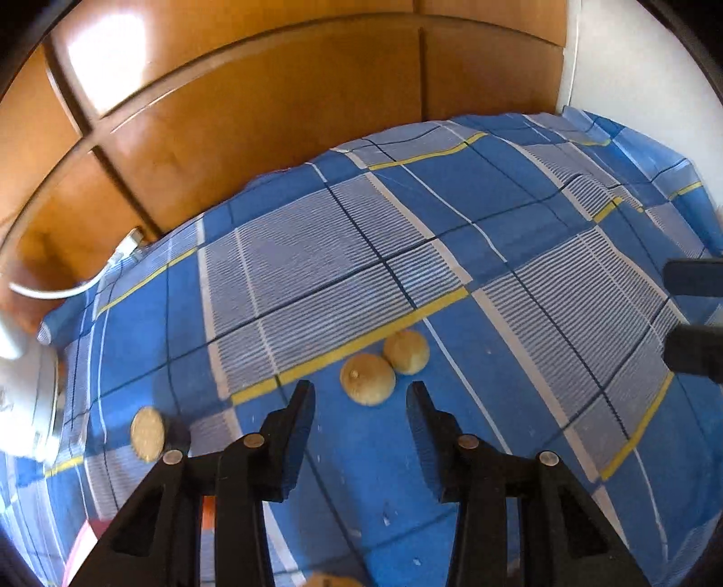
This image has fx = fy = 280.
| range to the spot at (443, 269) | 18.1cm |
| camera proximity the cut brown fruit at pixel (147, 434) vs the spot at (296, 446) | the spot at (296, 446) |
| line length the spot at (583, 345) to the cut brown fruit at pixel (147, 434) | 28.1cm |
| depth at the spot at (223, 464) | 6.3cm |
| the spot at (361, 484) z-depth | 12.4cm |
| farther item, the spot at (551, 322) vs the spot at (437, 150) | the spot at (437, 150) |
| range the spot at (551, 322) to the spot at (361, 484) | 15.3cm |
| distance between the spot at (437, 150) and the spot at (296, 446) | 30.4cm |
